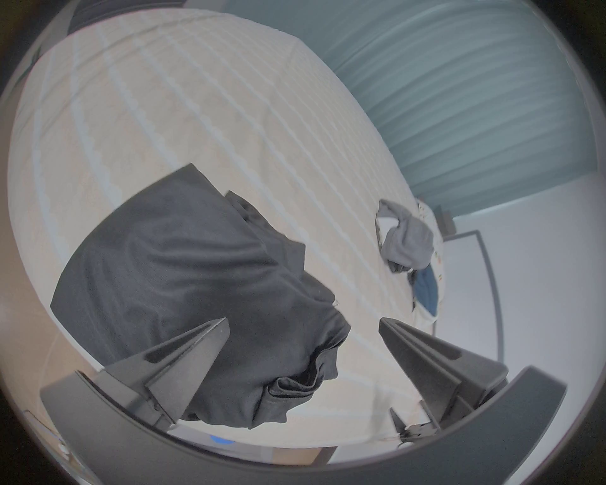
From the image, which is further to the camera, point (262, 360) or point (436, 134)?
point (436, 134)

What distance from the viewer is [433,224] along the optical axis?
949 millimetres

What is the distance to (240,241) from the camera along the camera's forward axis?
175 millimetres

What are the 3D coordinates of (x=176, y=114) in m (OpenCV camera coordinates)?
(-0.172, -0.177, 0.153)

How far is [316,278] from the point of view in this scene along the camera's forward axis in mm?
255

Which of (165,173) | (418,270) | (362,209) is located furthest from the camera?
(418,270)

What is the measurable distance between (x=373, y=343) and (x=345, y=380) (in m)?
0.12

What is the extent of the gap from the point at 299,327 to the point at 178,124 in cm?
31.4

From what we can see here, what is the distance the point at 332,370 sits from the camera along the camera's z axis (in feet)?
0.74

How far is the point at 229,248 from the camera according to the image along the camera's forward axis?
16.6 centimetres

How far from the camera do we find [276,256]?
0.655ft

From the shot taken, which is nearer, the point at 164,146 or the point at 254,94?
the point at 164,146

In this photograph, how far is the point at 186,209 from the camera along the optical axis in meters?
0.14

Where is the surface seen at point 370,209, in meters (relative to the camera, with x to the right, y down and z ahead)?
(0.200, -0.097, 0.449)

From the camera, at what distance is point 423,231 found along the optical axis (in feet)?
1.37

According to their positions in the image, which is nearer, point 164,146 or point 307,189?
point 164,146

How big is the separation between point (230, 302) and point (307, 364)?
0.454 feet

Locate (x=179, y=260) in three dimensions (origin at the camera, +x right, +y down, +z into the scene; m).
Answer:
(-0.114, 0.017, 0.132)

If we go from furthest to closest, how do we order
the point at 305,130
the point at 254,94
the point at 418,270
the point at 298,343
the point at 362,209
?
the point at 418,270
the point at 362,209
the point at 305,130
the point at 254,94
the point at 298,343

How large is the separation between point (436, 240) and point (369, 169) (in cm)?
69.9

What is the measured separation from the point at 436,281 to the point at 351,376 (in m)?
0.52

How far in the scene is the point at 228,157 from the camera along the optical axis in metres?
0.20

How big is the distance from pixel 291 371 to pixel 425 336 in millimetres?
182
